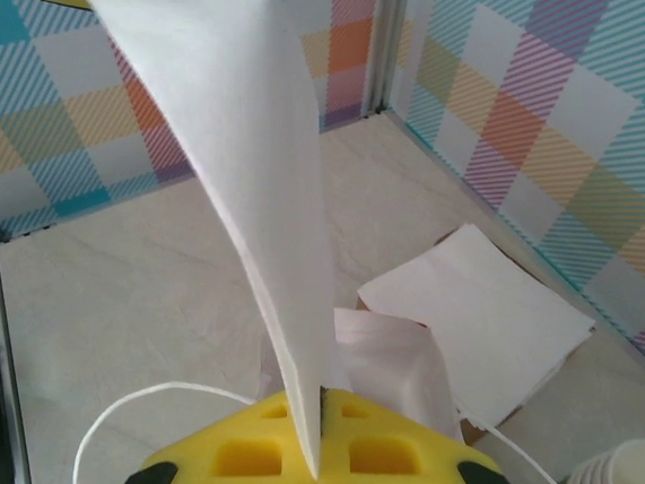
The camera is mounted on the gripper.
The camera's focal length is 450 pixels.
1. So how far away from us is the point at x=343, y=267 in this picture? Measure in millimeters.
The camera is 650 millimeters from the point at x=343, y=267.
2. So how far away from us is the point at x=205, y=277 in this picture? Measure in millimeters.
I'd say 629 millimeters.
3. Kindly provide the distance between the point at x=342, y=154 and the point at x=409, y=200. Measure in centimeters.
Just about 15.2 centimeters.
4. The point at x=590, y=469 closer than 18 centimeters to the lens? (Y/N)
N
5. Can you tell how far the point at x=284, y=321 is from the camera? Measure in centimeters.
It's about 6.1 centimeters away.
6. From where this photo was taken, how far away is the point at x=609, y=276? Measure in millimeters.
I'd estimate 606 millimeters.
